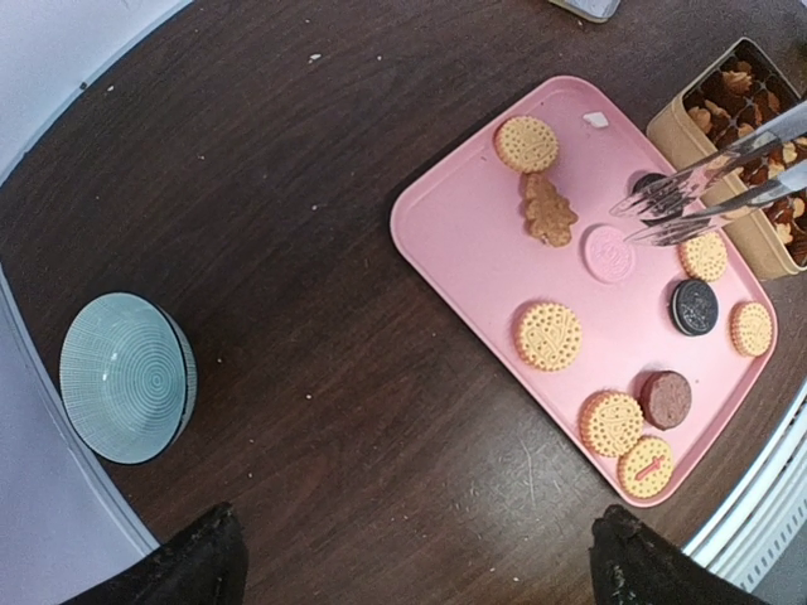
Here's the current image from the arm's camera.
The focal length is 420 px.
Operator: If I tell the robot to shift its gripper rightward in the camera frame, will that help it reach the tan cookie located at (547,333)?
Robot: Yes.
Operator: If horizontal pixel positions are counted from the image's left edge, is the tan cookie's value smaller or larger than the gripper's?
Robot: Larger.
